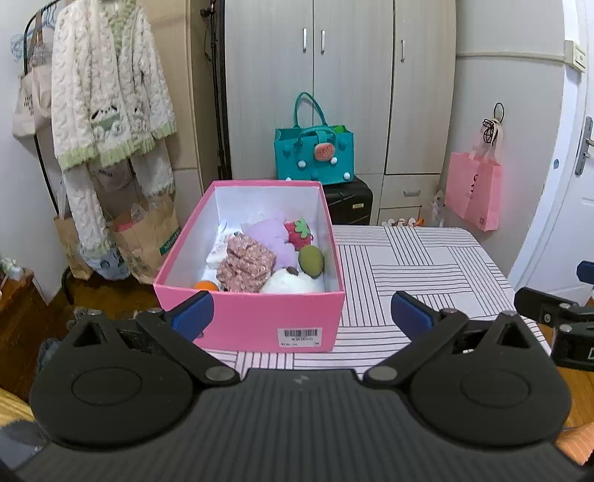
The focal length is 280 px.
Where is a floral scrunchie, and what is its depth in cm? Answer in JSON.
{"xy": [247, 263], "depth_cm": 35.8}
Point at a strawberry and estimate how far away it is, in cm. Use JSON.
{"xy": [299, 232], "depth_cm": 49.3}
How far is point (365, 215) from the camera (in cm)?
109.8
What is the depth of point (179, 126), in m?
1.108
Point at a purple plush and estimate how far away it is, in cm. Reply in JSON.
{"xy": [266, 234], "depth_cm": 43.4}
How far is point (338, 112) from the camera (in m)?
1.080
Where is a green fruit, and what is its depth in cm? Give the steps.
Position in the image: (311, 260)
Edges: (307, 245), (316, 278)
Apparent size = sqrt((316 - 307)**2 + (278 - 245)**2) = 34 px
Real size ~ 5.6 cm
Depth = focal length * real size / apparent size = 280 * 5.6 / 34 = 46.1 cm
